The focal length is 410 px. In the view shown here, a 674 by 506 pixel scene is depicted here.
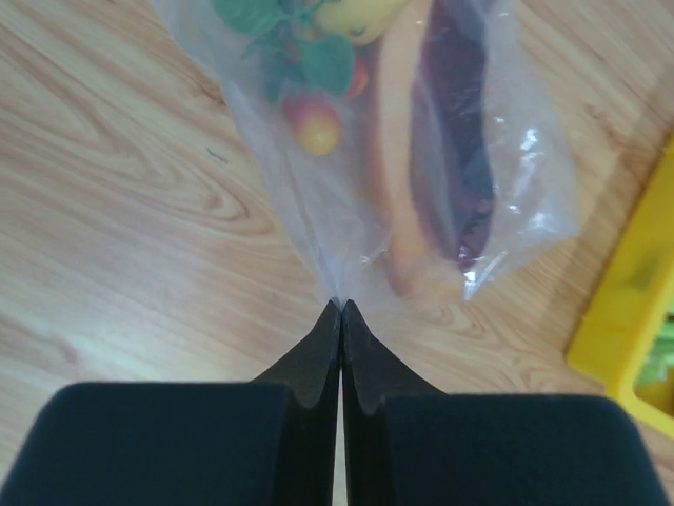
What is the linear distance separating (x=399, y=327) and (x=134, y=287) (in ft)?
0.54

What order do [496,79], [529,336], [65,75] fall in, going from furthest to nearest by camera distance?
1. [529,336]
2. [496,79]
3. [65,75]

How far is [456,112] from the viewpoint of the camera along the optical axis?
277 millimetres

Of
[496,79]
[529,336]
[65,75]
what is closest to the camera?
[65,75]

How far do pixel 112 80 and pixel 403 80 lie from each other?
0.558 feet

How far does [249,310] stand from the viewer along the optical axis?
0.816 feet

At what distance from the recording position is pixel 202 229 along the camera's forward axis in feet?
0.78

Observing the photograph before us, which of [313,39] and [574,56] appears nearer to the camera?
[313,39]

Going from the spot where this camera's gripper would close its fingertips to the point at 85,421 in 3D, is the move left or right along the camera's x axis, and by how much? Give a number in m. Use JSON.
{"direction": "left", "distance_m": 0.019}

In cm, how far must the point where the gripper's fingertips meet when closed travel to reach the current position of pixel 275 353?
12.0

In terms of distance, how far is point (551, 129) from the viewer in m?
0.30

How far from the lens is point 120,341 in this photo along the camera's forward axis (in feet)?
0.75

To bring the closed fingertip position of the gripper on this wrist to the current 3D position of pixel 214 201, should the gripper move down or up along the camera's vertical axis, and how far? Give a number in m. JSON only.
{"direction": "up", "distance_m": 0.052}

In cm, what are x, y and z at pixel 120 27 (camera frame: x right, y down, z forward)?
(-12.1, -12.4, 22.0)

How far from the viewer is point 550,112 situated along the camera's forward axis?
30.2 cm

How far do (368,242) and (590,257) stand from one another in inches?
7.39

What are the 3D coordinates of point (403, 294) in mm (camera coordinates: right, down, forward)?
(40, 26, 275)

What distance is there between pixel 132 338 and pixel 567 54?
35.6 cm

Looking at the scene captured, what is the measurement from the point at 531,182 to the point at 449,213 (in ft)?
0.25

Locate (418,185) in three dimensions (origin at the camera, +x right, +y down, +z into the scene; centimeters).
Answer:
(4.9, -4.6, 26.8)

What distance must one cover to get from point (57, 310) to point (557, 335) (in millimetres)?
336

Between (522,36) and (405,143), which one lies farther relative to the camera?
(522,36)

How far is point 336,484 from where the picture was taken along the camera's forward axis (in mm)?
96

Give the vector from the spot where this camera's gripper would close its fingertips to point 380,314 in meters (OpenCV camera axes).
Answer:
(0.025, 0.018, 0.124)

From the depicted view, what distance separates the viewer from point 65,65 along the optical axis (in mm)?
214

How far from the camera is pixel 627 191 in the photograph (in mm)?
327

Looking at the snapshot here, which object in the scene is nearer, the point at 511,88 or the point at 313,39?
the point at 313,39
